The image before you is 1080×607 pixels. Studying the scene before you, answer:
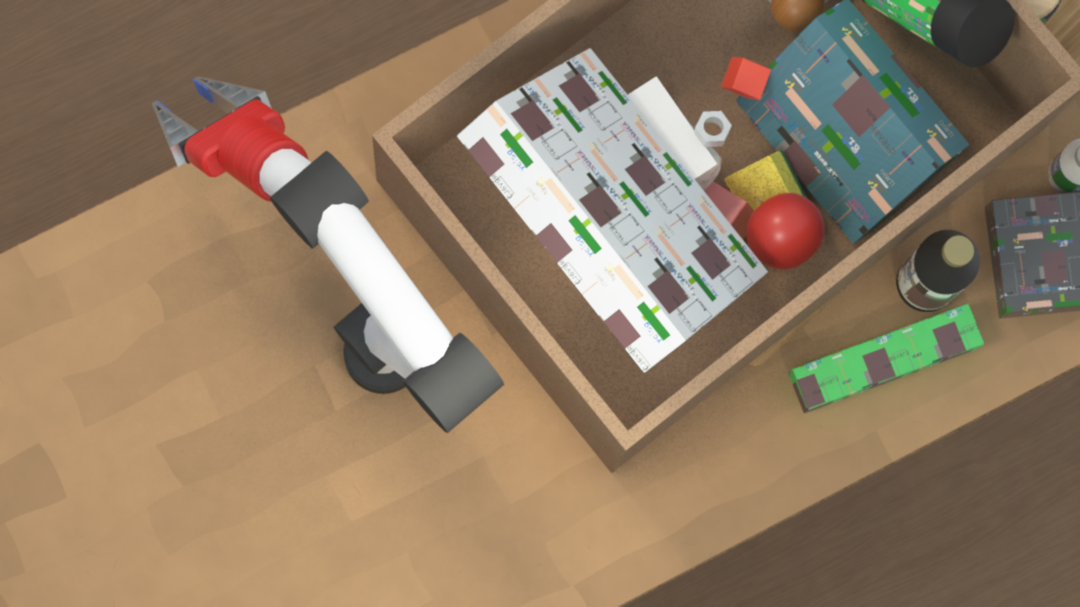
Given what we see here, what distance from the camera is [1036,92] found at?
290.9 cm

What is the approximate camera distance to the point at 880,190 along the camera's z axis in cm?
289.1

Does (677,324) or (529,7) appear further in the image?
(529,7)

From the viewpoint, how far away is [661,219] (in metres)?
2.736

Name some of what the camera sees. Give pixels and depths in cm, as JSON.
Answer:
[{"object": "box", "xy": [612, 206], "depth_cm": 268.9}, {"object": "block", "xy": [746, 77], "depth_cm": 290.7}]

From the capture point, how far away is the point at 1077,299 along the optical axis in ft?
9.656

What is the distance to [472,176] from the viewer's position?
9.763 ft

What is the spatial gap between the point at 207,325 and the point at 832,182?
67.5 centimetres

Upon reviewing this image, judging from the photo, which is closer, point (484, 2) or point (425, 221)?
point (425, 221)

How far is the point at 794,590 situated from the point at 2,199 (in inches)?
44.36

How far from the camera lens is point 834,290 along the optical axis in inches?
112.76

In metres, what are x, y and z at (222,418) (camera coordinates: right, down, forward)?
(-0.334, 0.121, 2.930)

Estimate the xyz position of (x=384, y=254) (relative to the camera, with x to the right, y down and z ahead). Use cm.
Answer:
(-14.3, -4.5, 256.4)

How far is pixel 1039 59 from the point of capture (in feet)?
9.309

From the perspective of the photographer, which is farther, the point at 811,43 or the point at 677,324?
the point at 811,43

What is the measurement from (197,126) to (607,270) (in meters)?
1.088

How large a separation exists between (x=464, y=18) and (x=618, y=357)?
0.829 metres

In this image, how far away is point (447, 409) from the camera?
251.3 cm
